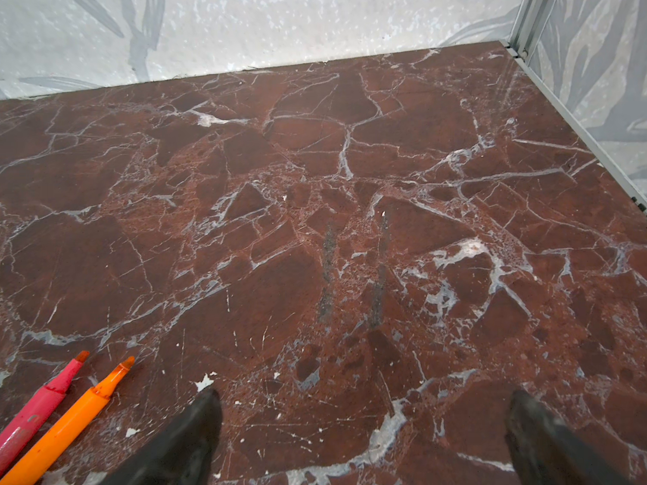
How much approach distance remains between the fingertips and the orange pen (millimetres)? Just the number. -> 43
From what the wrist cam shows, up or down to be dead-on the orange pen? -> down
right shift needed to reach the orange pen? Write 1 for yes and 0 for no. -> 0
